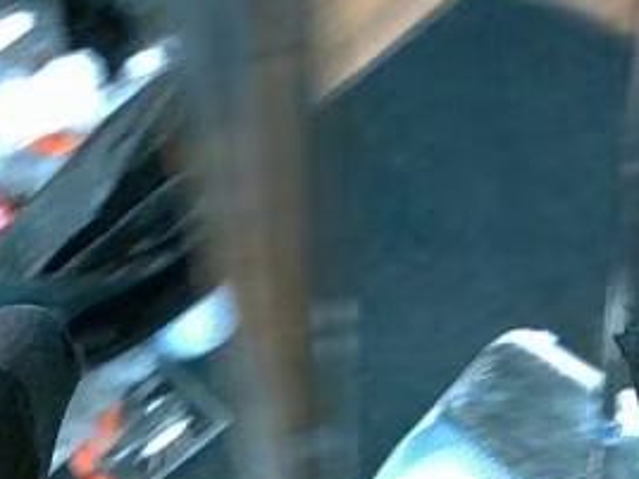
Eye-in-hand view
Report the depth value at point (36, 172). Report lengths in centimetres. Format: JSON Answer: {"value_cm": 88.9}
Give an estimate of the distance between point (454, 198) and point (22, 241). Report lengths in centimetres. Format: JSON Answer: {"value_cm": 41.5}
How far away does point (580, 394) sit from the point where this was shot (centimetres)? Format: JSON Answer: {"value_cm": 76.4}
